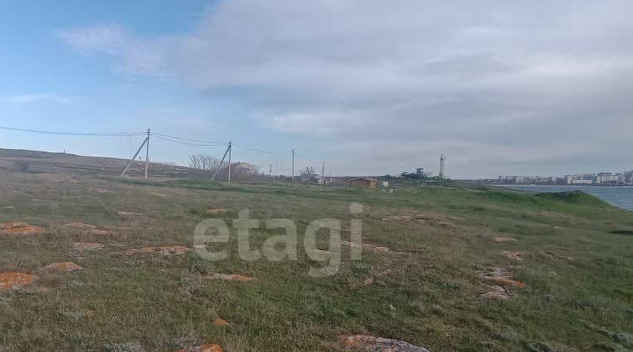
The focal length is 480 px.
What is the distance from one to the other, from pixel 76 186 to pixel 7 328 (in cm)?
3234

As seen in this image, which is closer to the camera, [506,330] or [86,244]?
[506,330]

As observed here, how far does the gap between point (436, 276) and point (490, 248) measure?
9.26 meters

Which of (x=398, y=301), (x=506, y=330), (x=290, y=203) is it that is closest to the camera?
(x=506, y=330)

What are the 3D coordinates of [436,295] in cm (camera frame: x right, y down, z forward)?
(303, 305, 1287)

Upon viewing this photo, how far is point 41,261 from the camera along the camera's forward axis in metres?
13.2

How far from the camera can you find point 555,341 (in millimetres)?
10071

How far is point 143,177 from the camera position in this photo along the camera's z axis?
2484 inches

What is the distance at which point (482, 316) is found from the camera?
37.3ft

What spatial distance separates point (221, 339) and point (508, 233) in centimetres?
2561

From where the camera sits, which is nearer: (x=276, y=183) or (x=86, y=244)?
(x=86, y=244)

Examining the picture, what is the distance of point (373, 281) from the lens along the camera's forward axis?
14342 millimetres

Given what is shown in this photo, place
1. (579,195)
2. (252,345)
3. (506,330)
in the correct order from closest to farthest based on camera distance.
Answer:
(252,345), (506,330), (579,195)

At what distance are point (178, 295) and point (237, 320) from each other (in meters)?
2.09

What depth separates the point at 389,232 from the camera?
26.0m

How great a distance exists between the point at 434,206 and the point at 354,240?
27.0 metres

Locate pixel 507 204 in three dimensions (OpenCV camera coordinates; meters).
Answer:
(22.39, 3.21, 59.03)

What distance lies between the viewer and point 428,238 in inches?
973

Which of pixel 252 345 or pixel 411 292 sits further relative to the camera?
pixel 411 292

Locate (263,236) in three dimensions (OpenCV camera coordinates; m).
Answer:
(-2.40, 2.66, 21.21)

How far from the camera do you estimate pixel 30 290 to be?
1029 centimetres

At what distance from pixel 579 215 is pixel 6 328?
2009 inches

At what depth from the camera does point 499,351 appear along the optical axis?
907cm
